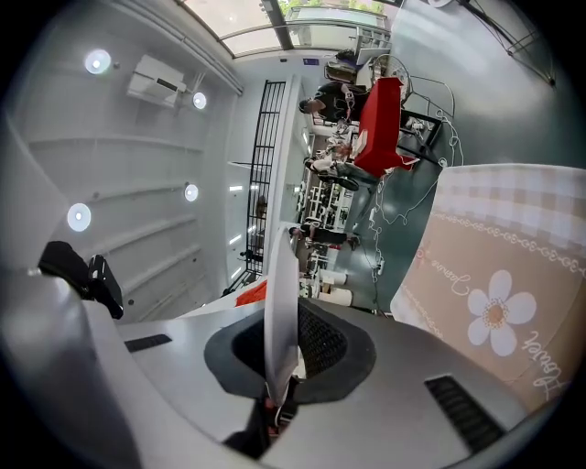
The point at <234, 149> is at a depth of 4.56 metres.
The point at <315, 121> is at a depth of 5.26 metres.
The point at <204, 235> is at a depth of 5.61 metres.
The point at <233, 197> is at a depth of 5.72 metres.
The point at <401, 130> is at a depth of 1.16 metres.
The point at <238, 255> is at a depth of 6.95 metres.
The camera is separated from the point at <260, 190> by 4.87 metres.
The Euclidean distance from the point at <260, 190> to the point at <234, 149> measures 1.88 metres.
